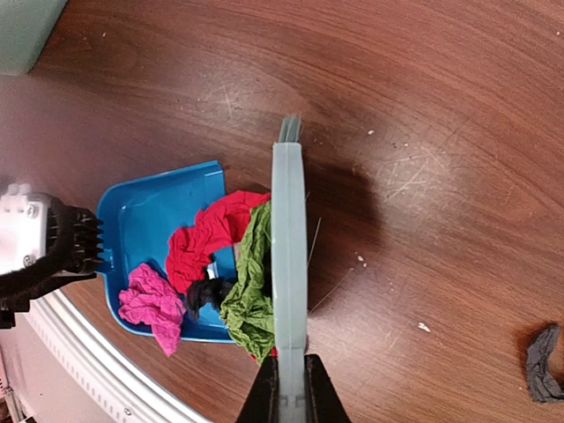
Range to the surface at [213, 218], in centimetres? Close to 19 centimetres.
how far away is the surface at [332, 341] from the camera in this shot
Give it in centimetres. That's 18 centimetres.
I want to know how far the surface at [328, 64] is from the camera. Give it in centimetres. I'd estimate 17 centimetres.
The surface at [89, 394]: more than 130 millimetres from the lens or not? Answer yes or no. Yes
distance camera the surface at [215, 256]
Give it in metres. It's roughly 0.19 metres from the lens.
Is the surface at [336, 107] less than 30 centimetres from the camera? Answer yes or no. Yes
